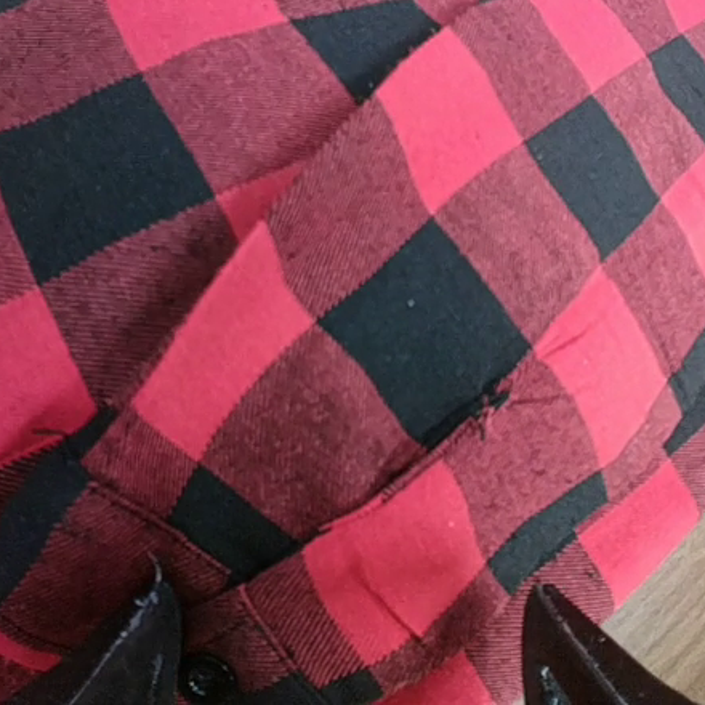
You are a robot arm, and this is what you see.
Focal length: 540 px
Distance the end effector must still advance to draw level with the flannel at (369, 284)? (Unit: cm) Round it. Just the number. 4
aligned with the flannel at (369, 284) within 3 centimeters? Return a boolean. false
